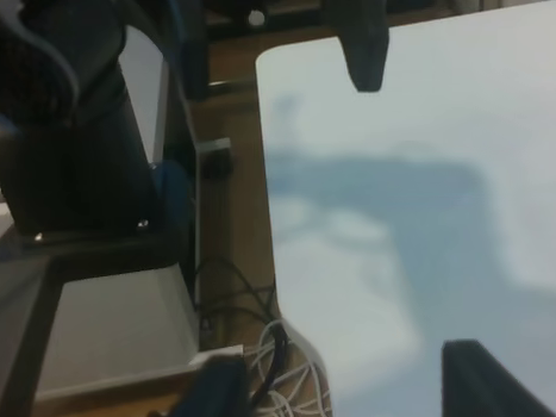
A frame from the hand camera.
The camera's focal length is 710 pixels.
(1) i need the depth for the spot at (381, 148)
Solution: 24.4 inches
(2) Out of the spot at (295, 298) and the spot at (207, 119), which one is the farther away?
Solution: the spot at (207, 119)
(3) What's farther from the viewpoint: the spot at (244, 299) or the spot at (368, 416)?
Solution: the spot at (244, 299)
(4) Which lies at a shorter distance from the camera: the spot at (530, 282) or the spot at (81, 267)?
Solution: the spot at (530, 282)
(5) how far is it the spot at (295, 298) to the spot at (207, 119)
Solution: 82.9 inches
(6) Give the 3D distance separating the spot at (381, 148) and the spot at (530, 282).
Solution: 7.8 inches
